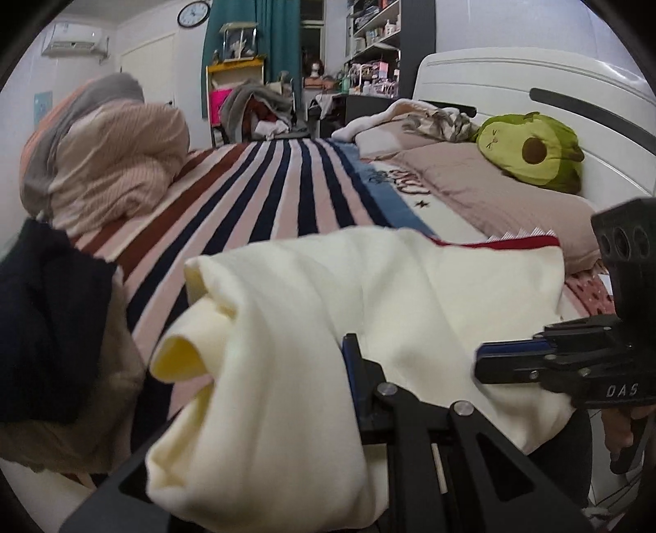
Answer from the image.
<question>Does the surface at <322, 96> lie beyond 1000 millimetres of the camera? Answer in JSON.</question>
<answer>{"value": true}</answer>
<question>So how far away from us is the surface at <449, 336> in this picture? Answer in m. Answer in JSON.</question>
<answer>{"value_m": 0.164}</answer>
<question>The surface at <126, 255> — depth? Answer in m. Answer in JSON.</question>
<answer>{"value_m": 0.311}</answer>
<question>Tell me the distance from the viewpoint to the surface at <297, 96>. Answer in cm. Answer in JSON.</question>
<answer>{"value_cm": 226.2}</answer>
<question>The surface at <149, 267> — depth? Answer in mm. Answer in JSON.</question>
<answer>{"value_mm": 291}</answer>
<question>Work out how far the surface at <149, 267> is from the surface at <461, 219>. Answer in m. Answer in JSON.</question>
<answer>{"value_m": 0.551}</answer>
